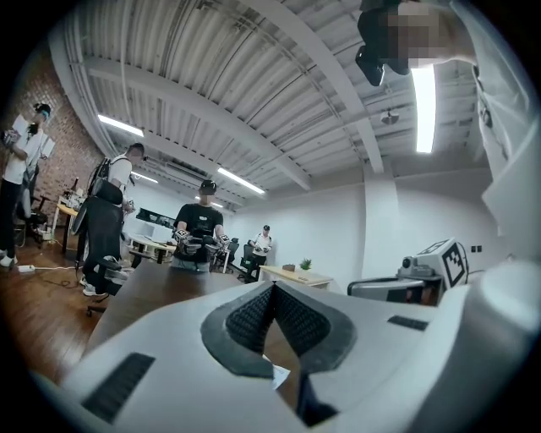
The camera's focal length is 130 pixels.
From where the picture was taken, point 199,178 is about 3.57 m away.
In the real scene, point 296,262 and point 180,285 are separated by 2.58 m, point to point.
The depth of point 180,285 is 0.60 m.
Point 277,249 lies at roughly 3.36 m from the camera.
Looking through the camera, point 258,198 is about 4.65 m away.
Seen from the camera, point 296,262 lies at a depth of 2.85 m.
